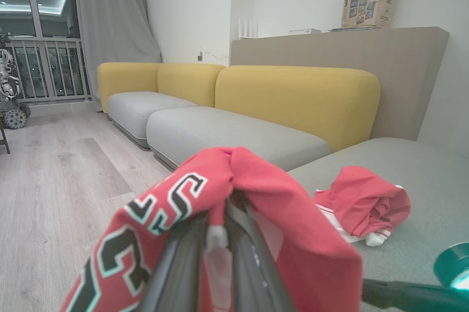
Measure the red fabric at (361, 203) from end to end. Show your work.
Physical span ≈ 12.3 cm
Edge pixels: (341, 226), (384, 180)
Span in the image = √((384 − 341)² + (226 − 180)²) = 63 px
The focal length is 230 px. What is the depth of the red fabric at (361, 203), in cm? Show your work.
Distance from the camera = focal length × physical span ÷ span in the image = 230 × 12.3 ÷ 63 = 44.9 cm
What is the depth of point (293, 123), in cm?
137.8
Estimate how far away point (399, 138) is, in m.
1.145
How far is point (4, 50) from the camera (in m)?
2.279
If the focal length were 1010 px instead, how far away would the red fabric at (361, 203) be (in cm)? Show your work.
Distance from the camera = focal length × physical span ÷ span in the image = 1010 × 12.3 ÷ 63 = 197.2 cm
